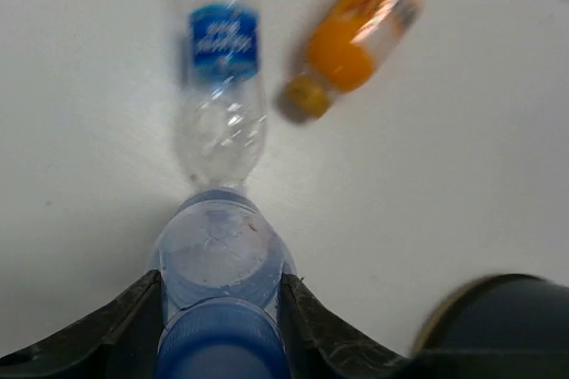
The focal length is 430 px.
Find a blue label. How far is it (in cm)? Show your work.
Location: (223, 29)
Edges: (223, 4), (225, 78)
Apparent span = √((225 − 223)² + (78 − 4)²) = 74 px
Physical span ≈ 5.2 cm
Distance from the camera = focal length × physical span ÷ apparent span = 430 × 5.2 ÷ 74 = 30.2 cm
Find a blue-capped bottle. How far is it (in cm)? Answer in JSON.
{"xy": [223, 113], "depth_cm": 37.4}
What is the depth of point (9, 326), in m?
0.346
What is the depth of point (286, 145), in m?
0.391
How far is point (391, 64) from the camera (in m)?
0.410
